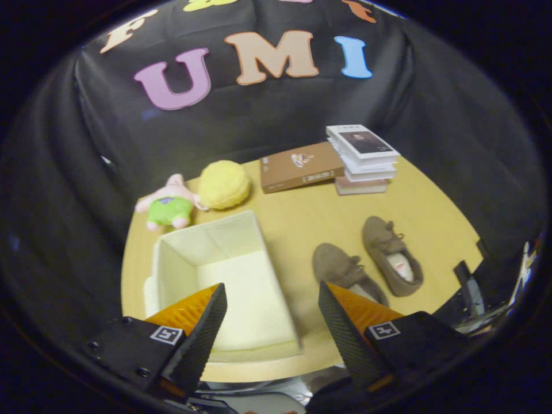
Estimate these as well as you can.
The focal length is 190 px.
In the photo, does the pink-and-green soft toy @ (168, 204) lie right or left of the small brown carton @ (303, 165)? Left
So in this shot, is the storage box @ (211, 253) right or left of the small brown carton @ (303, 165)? Left
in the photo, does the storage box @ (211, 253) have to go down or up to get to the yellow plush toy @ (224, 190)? Up
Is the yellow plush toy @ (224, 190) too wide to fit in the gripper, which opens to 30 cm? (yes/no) No
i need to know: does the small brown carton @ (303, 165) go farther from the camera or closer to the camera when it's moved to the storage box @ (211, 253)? Closer
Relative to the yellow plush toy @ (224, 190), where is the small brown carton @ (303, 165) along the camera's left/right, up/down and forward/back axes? Right 22.5 cm, then up 9.9 cm, then forward 7.1 cm
